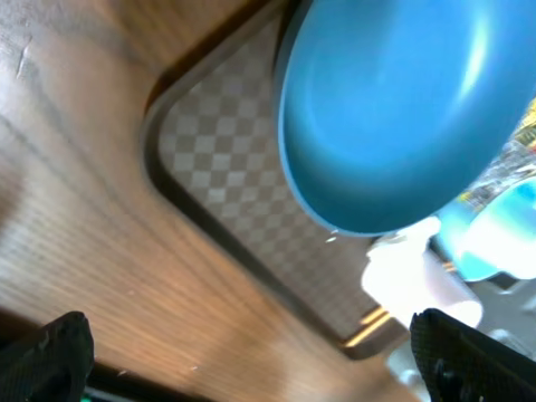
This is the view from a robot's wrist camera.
Measured against the light-blue cup at x=513, y=239, the wider light-blue dish at x=411, y=76 falls to the left in the image.
In this shot, the vertical image direction of the light-blue cup at x=513, y=239 with respect to the wider light-blue dish at x=411, y=76 is down.
